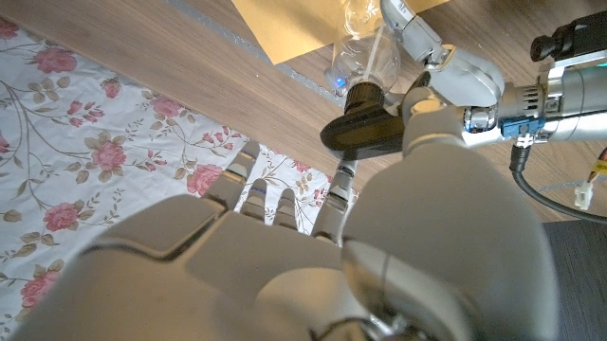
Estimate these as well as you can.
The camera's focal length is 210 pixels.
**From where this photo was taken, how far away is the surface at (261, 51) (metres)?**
approx. 0.346m

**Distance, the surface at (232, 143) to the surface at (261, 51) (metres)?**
approx. 0.274m

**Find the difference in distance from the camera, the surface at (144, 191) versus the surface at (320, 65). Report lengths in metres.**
approx. 0.113m

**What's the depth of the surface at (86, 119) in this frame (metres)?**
approx. 0.444m

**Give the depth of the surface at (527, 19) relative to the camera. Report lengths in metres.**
approx. 0.237m

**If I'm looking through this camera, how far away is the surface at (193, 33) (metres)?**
approx. 0.346m

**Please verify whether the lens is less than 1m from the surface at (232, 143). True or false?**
true

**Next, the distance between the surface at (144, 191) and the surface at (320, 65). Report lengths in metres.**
approx. 0.438m

